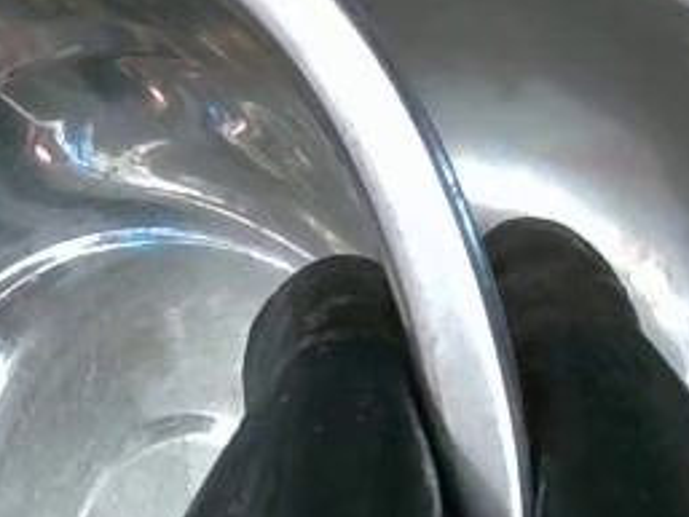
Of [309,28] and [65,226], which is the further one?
[65,226]

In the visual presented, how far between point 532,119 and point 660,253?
0.026m

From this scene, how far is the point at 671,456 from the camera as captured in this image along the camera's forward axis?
2.57 inches

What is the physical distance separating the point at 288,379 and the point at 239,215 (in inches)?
2.63

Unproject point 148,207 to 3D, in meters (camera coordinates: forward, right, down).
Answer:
(0.137, -0.024, -0.006)

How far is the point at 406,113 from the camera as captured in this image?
2.97 inches

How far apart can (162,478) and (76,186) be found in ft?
0.124

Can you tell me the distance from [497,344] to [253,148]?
66 mm

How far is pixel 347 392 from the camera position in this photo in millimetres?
64

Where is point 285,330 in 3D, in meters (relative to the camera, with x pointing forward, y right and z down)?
(0.073, -0.004, 0.005)

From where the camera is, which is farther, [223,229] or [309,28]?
[223,229]

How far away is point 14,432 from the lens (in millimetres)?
149

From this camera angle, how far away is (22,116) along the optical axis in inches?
5.30

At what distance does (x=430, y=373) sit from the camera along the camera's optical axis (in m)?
0.066

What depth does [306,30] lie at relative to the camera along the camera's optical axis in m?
0.081

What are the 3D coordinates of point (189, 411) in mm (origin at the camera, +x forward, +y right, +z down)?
(135, -19, 19)

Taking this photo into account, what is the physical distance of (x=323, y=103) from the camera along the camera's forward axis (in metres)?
0.078

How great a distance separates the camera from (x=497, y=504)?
0.203 feet

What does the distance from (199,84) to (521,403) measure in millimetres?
68
